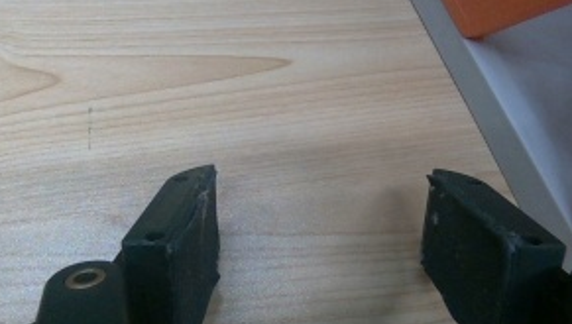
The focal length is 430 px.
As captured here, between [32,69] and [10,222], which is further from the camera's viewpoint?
[32,69]

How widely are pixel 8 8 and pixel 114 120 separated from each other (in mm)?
63

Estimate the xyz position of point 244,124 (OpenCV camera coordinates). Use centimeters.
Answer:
(-1.2, -1.1, 12.8)

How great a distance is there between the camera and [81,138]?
0.12m

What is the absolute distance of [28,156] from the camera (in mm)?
116

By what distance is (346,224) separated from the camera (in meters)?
0.11

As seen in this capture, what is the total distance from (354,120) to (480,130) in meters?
0.04

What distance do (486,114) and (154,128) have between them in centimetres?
10.1

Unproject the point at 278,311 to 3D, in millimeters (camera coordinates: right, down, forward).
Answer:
(-2, 36, 99)

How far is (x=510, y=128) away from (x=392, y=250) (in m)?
0.05

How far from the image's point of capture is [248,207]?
4.47 inches

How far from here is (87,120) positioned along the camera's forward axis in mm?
124

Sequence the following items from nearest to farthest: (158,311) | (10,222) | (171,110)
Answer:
(158,311) < (10,222) < (171,110)

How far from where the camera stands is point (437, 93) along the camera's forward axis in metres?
0.14

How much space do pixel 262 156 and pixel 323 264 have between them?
0.117 ft

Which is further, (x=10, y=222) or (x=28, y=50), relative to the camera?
(x=28, y=50)

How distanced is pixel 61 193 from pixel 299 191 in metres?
0.06

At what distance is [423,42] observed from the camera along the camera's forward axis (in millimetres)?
155

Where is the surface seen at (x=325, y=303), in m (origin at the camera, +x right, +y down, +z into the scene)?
(0.010, 0.034, 0.101)

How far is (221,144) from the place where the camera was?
0.12 m

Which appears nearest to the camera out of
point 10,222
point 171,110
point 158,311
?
point 158,311

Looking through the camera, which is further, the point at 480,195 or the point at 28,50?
the point at 28,50

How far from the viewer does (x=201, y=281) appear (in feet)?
0.26
